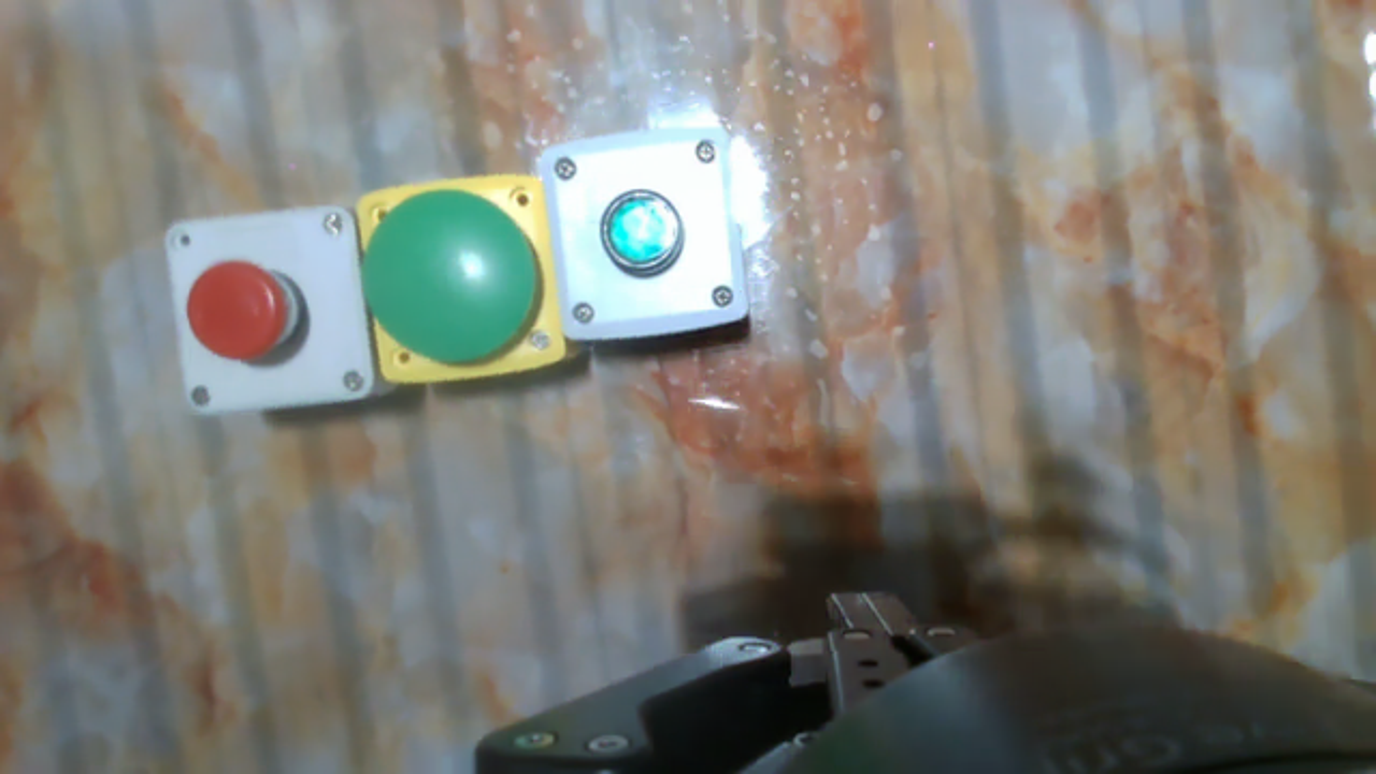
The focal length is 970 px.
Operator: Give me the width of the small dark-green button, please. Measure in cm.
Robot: 6.2 cm
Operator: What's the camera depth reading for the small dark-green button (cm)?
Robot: 34.4 cm
